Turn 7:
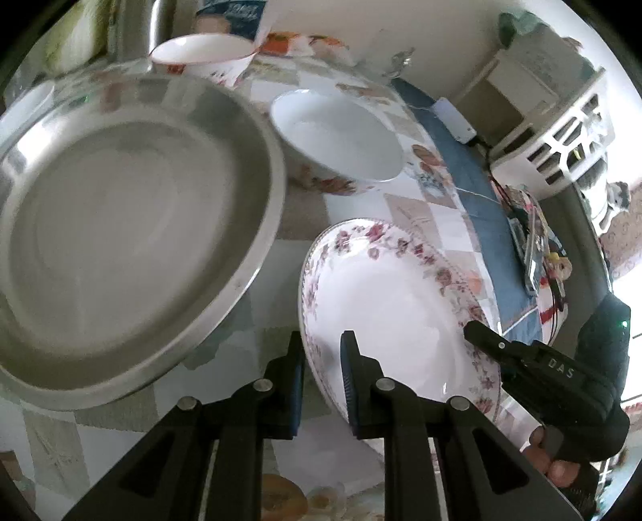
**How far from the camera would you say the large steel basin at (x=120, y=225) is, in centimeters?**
About 12 cm.

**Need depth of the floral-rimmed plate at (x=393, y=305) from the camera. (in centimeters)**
About 18 cm.

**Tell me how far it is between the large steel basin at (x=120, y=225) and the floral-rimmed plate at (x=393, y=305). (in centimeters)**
About 21 cm.

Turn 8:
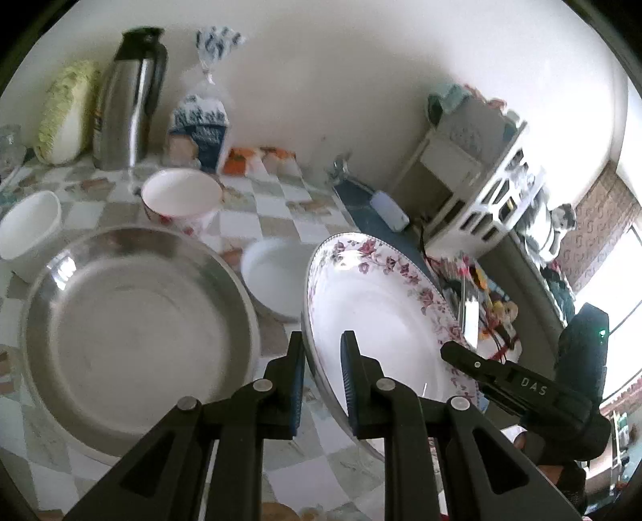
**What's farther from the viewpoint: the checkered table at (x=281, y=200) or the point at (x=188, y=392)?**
The checkered table at (x=281, y=200).

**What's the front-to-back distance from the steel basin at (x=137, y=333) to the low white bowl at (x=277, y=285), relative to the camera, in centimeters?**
About 12 cm.

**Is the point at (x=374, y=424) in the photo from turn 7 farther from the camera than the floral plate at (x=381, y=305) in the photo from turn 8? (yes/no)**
No.

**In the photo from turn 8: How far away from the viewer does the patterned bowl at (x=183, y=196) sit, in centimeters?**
About 31 cm.

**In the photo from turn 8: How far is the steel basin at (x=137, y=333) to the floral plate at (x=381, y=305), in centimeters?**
About 22 cm.

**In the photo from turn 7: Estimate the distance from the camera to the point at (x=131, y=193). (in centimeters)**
About 13 cm.

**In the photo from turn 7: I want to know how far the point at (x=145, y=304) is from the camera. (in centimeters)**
About 11 cm.

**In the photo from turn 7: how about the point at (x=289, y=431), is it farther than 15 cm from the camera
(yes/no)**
No.

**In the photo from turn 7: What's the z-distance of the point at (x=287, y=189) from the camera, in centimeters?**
About 19 cm.

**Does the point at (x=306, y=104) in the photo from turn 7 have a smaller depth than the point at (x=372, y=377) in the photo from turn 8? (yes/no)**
No.

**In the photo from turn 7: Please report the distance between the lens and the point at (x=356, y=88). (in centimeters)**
About 32 cm.

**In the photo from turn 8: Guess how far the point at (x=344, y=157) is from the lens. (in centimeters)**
About 54 cm.

